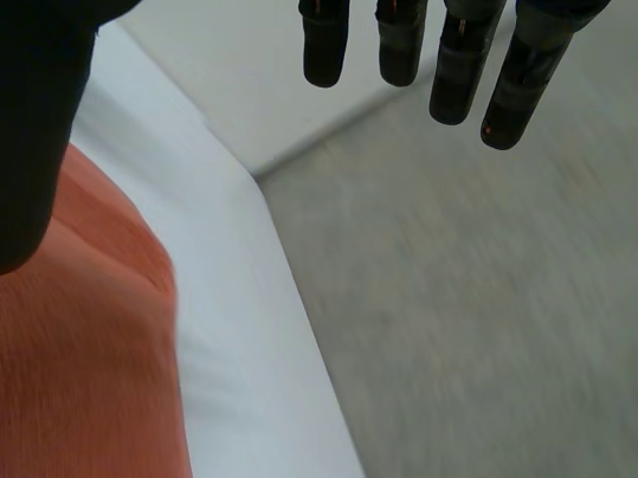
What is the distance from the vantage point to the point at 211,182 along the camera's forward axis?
0.582m

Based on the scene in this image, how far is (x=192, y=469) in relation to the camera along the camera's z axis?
0.265m

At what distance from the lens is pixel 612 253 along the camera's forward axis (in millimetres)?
547

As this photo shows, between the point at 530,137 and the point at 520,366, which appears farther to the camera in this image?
the point at 530,137

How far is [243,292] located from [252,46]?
36.9 centimetres

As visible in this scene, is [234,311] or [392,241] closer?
[234,311]

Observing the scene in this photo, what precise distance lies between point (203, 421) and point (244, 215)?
1.237 ft

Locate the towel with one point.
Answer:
(51, 383)

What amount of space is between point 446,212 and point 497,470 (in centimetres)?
33.2

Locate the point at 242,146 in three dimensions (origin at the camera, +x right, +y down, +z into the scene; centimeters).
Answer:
(-12.8, -15.4, 77.6)

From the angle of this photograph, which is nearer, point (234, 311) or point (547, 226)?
point (234, 311)

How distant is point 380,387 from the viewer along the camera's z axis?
0.588 meters

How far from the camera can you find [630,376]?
485mm

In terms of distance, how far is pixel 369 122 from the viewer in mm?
806

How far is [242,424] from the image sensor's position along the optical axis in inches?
13.46

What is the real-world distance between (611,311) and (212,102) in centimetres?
58.8

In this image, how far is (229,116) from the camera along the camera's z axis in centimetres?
72.4

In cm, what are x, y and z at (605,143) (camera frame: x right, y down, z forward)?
(37.2, -12.4, 61.3)
